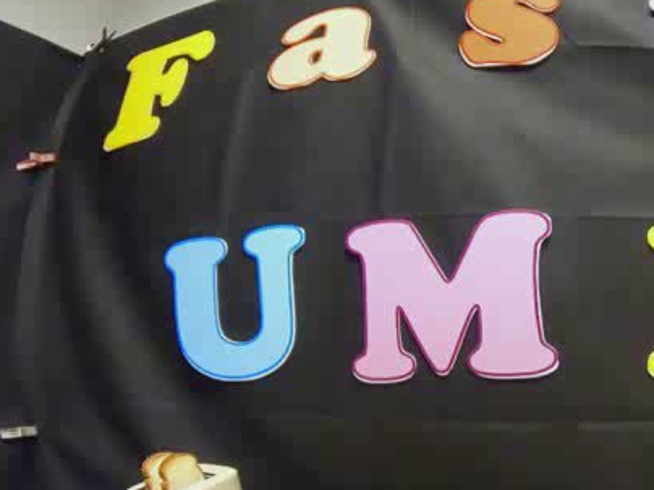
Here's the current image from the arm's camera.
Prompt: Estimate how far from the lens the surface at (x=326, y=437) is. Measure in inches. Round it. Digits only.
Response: 35

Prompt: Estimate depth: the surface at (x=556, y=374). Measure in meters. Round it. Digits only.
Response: 0.77

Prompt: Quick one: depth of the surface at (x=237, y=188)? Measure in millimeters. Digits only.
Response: 1040

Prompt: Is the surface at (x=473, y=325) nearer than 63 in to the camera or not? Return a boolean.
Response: True

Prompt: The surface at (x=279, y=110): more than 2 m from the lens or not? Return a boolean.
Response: False

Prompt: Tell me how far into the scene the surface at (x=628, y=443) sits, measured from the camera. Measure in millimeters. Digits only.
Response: 689

